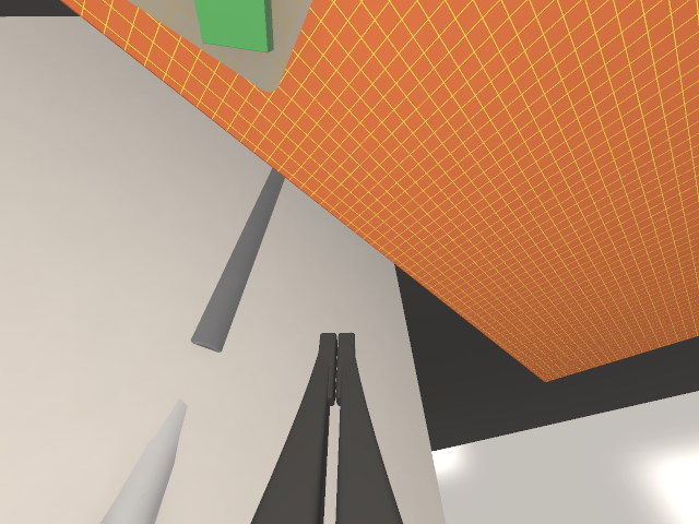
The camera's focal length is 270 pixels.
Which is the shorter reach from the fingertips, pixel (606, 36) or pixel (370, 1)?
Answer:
pixel (370, 1)
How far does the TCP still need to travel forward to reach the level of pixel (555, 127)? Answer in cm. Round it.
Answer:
22
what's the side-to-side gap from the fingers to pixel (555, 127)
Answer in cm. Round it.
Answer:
20 right
